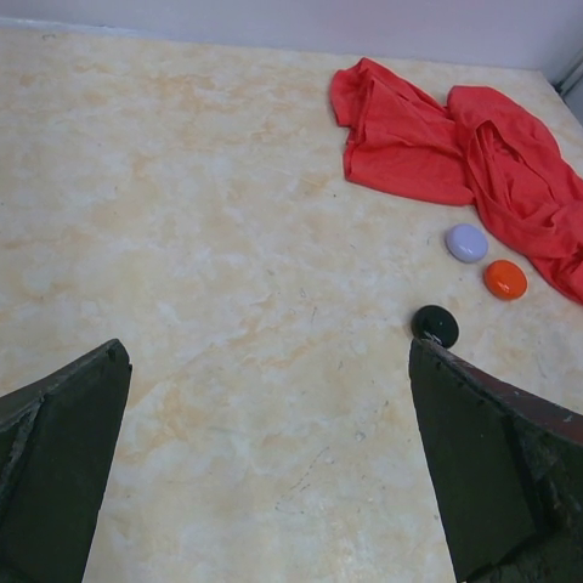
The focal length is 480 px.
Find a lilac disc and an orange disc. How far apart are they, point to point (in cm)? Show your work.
Lilac disc: at (468, 243), depth ≈ 54.4 cm
Orange disc: at (505, 278), depth ≈ 53.2 cm
Difference across the image ≈ 5.6 cm
Depth difference = 54.4 - 53.2 = 1.2 cm
Straight-line distance = √(difference across the image² + depth difference²) = √(5.6² + 1.2²) = 5.7 cm
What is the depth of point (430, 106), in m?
0.653
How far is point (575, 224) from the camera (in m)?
0.576
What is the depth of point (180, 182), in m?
0.503
